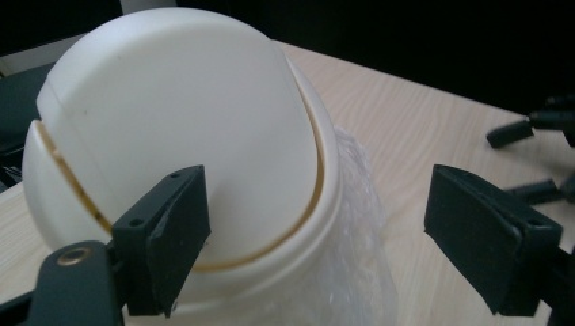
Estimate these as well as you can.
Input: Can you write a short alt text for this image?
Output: A white round-lidded container with clear plastic around it sits on a pale wooden table, seen between dark gripper fingers.
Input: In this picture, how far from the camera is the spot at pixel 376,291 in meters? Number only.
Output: 0.231
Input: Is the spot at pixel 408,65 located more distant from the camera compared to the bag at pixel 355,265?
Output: Yes
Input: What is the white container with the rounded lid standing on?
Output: A light wood-grain tabletop
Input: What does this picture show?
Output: It shows a close view of a white plastic container with a domed lid and a crinkly clear plastic bag around its body on a light wooden table, with two black gripper fingers in the foreground.
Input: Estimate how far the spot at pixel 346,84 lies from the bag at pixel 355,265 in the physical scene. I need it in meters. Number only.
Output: 0.278
